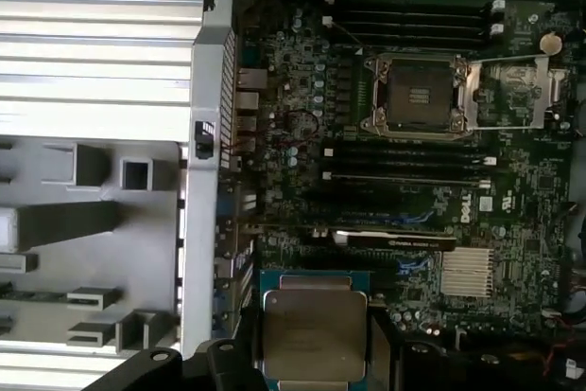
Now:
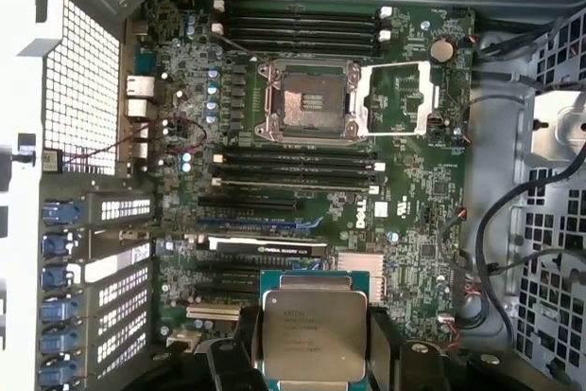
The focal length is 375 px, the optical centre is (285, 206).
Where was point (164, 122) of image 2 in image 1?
[272, 116]
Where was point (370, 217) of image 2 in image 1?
[475, 211]
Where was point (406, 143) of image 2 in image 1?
[512, 137]
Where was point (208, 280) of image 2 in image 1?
hidden
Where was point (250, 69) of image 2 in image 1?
[356, 63]
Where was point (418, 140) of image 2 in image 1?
[523, 134]
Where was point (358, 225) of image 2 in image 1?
[463, 220]
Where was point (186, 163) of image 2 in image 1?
[293, 157]
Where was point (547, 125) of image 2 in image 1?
out of view
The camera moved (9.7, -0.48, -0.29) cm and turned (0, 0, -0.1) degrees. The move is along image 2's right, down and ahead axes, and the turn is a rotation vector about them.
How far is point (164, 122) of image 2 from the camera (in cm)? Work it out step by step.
Same point in image 1: (272, 116)
Lens distortion: small
With the camera's turn undone = (272, 116) rotated by (0, 0, 0.1) degrees = (272, 116)
Disparity in x = 272 − 164 = 108 px
Pixels from centre = 272 − 285 = -13 px
Depth = (focal length × move right − pixels from centre × move ahead) ÷ disparity = (375 × 9.7 − (-13) × (-0.29)) ÷ 108 = (3637.5 − 3.77) ÷ 108 = 3633.73 ÷ 108 = 33.6 cm
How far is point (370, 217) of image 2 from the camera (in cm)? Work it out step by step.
Same point in image 1: (475, 211)
Lens distortion: small
With the camera's turn undone = (475, 211) rotated by (0, 0, 0.1) degrees = (475, 211)
Disparity in x = 475 − 370 = 105 px
Pixels from centre = 475 − 285 = 190 px
Depth = (focal length × move right − pixels from centre × move ahead) ÷ disparity = (375 × 9.7 − 190 × (-0.29)) ÷ 105 = (3637.5 − (-55.1)) ÷ 105 = 3692.6 ÷ 105 = 35.2 cm
